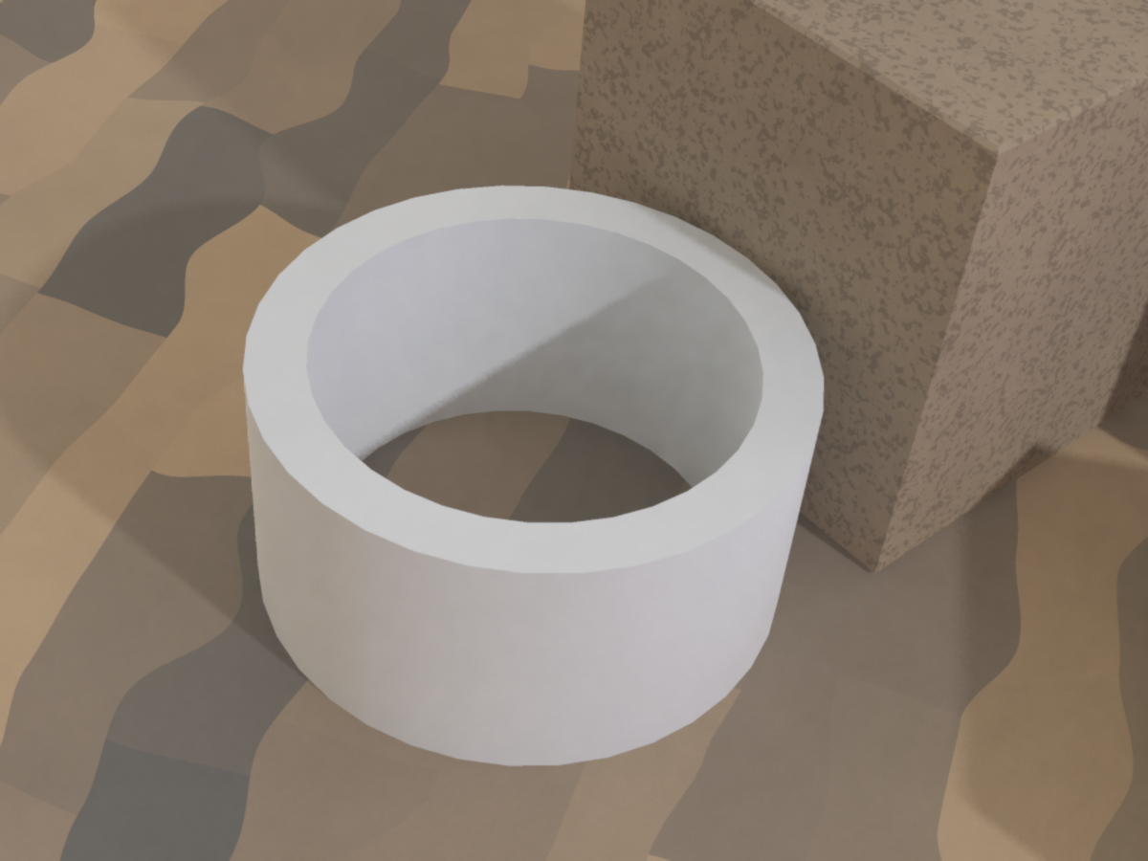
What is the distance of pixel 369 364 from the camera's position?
319 mm

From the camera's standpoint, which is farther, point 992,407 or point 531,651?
point 992,407

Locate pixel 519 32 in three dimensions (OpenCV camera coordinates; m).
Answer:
(-0.014, -0.105, 0.452)

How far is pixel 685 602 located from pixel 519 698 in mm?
31

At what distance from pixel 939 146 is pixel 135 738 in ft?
0.526

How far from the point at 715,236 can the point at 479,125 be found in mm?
122

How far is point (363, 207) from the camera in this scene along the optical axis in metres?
0.393

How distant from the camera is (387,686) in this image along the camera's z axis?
0.279 m

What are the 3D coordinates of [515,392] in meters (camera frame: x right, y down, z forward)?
(-0.012, -0.008, 0.344)

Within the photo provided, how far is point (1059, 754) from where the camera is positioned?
29.5 centimetres

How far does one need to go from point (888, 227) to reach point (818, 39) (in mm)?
32

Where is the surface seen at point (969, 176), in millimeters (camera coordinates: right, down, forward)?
(60, -39, 263)

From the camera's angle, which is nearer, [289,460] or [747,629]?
[289,460]

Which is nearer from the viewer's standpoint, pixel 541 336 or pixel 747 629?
pixel 747 629

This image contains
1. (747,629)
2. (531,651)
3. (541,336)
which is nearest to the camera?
(531,651)

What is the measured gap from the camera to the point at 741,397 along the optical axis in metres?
0.304

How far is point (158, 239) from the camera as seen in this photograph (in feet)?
1.241

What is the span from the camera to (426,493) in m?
0.329

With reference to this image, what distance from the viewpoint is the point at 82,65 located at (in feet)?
1.396

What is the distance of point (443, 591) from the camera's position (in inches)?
10.15

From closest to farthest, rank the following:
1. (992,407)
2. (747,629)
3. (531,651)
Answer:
(531,651), (747,629), (992,407)

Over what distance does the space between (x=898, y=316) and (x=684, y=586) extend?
0.062m

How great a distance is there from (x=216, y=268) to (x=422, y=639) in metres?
0.137
